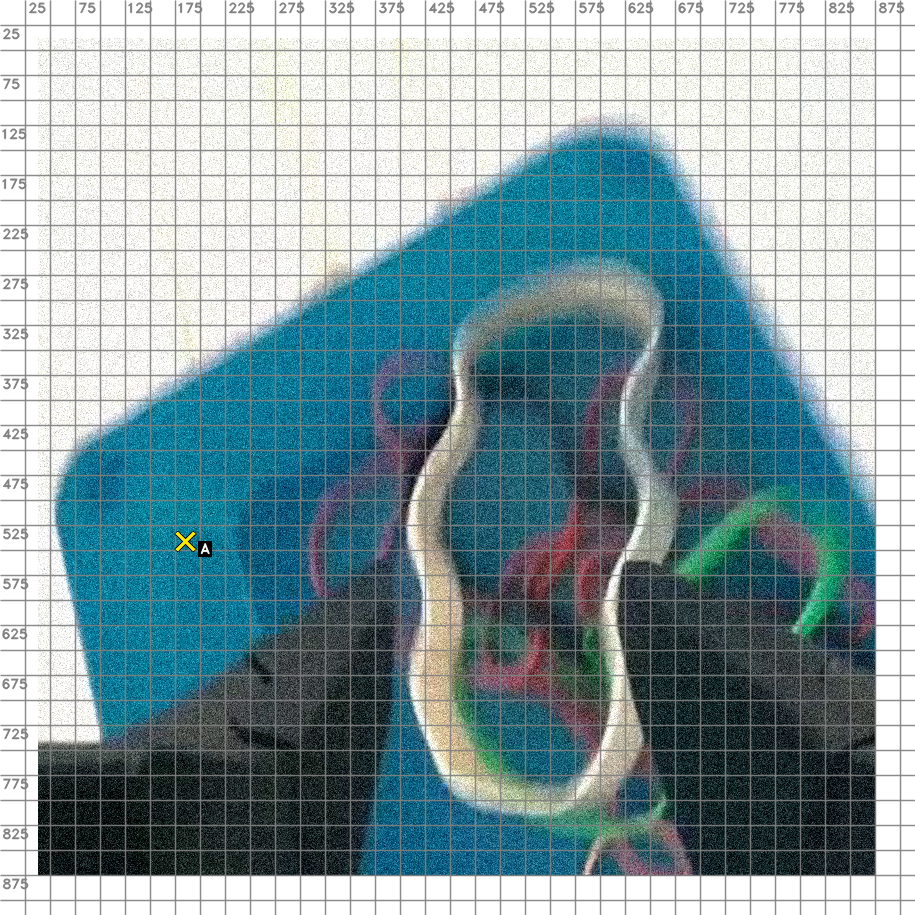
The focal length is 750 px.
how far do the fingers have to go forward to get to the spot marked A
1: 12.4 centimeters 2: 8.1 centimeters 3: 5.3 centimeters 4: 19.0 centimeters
1: 12.4 centimeters
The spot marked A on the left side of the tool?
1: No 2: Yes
2: Yes
